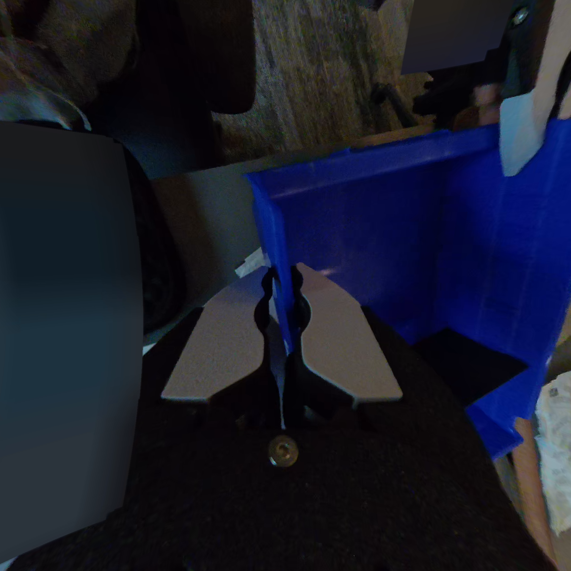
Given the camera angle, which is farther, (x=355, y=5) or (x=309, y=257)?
(x=355, y=5)

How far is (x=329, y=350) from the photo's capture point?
7.6cm

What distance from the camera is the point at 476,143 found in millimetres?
162

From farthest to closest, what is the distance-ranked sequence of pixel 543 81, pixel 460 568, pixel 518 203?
1. pixel 518 203
2. pixel 543 81
3. pixel 460 568

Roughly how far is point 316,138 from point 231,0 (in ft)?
2.499

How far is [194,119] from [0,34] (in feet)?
0.573

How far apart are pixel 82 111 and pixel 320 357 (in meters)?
0.354

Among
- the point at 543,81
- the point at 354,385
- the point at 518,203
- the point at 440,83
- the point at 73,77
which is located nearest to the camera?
the point at 354,385

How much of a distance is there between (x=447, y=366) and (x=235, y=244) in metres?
0.237

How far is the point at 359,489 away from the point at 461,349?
258 millimetres

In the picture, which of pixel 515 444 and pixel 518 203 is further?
pixel 515 444

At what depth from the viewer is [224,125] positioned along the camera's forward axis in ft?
2.874

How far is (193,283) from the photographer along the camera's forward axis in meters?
0.241

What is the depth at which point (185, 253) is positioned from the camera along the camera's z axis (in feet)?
0.779

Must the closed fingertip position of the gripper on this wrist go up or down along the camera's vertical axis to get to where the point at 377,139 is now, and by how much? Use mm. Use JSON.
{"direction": "up", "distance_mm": 163}

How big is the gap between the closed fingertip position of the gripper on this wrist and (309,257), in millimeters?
73

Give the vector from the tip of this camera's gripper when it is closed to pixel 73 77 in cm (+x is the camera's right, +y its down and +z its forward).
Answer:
(-19.6, -18.3, 8.0)

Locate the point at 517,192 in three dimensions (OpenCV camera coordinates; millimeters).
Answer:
(177, -71, 183)

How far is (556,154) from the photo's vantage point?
15.8cm

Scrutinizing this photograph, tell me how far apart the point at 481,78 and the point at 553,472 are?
49.6 centimetres

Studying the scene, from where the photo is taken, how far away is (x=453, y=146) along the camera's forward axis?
15.6 cm

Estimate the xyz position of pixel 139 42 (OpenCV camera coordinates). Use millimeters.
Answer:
(-167, -278, 274)

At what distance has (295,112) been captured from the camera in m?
0.935

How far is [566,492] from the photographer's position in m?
0.342

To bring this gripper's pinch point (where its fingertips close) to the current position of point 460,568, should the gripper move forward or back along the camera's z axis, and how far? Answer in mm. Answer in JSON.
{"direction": "back", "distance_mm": 107}

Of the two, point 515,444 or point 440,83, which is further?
point 440,83

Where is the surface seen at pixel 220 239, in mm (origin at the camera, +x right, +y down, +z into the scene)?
(-67, -47, 245)
